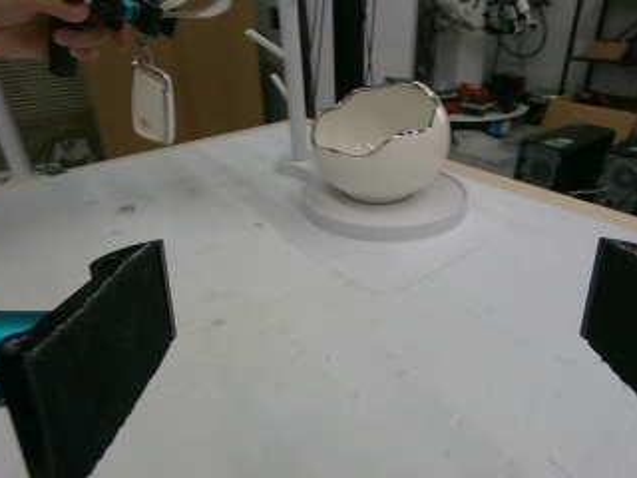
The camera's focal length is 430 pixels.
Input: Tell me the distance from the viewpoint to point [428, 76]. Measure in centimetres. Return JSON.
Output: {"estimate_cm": 287.1}
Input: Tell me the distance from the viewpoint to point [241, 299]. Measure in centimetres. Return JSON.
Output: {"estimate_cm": 31.8}
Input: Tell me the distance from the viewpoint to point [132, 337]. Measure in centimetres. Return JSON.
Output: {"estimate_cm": 8.0}
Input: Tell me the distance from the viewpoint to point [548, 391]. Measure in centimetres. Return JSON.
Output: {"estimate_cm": 23.1}
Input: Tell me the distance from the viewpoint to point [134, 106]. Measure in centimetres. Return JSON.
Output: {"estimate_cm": 38.8}
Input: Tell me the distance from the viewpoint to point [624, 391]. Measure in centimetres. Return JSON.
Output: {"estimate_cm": 22.8}
